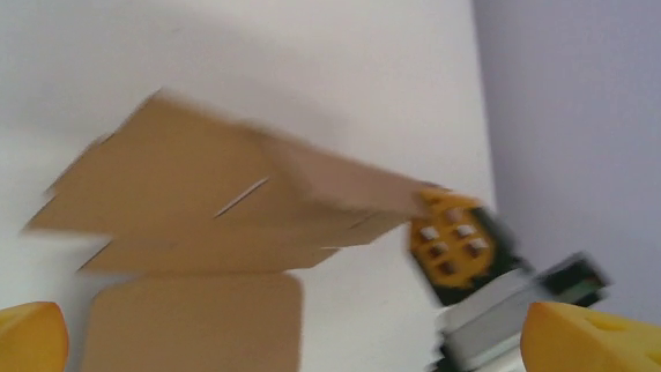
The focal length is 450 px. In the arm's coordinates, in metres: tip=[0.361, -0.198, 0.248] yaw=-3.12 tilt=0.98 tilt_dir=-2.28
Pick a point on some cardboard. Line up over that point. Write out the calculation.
Cardboard: at (188, 354)
Going straight down, the gripper lands at: (16, 276)
Gap right in the image ≈ 0.116 m
Gap up in the image ≈ -0.058 m
Image right, in the arm's axes = (cos(yaw), sin(yaw)) = (cos(-3.12), sin(-3.12)) = (-1.000, -0.022)
Image up, in the arm's axes = (-sin(yaw), cos(yaw)) = (0.022, -1.000)
Move = gap right × image right + gap up × image up = 0.116 × (-1.000, -0.022) + (-0.058) × (0.022, -1.000) = (-0.117, 0.055) m
Goal = tip + move = (0.361, -0.198) + (-0.117, 0.055) = (0.244, -0.143) m
Distance to move = √((-0.117)² + 0.055²) = 0.129 m
Lined up before the move (within 0.02 m)? 0.129 ≥ 0.02, so no
